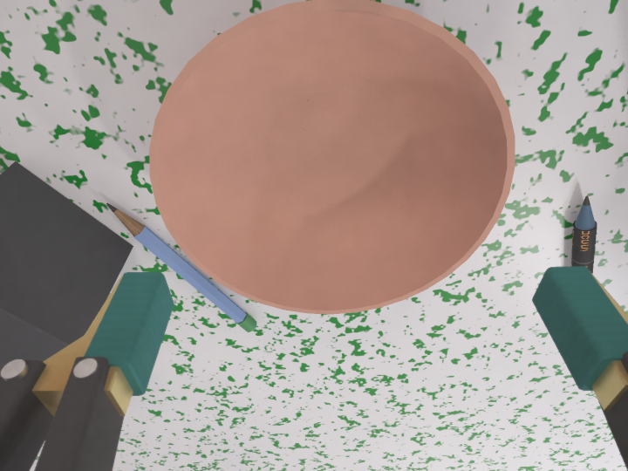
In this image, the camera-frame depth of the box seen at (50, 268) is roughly 19.4 centimeters.
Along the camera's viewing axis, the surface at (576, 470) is 44.4 centimeters out.
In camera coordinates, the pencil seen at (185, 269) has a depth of 24.5 centimeters.
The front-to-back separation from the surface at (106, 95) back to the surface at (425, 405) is 17.0 centimeters.
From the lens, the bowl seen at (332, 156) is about 20.3 centimeters away.
